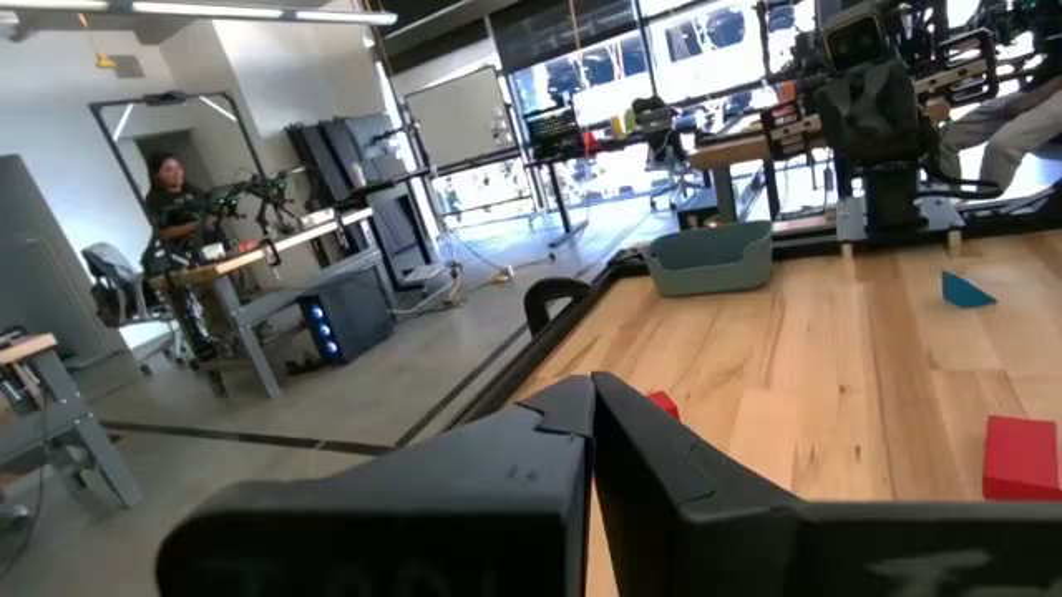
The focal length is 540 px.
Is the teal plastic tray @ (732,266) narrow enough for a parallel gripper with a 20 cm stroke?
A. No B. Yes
B
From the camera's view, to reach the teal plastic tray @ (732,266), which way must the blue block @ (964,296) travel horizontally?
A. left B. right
A
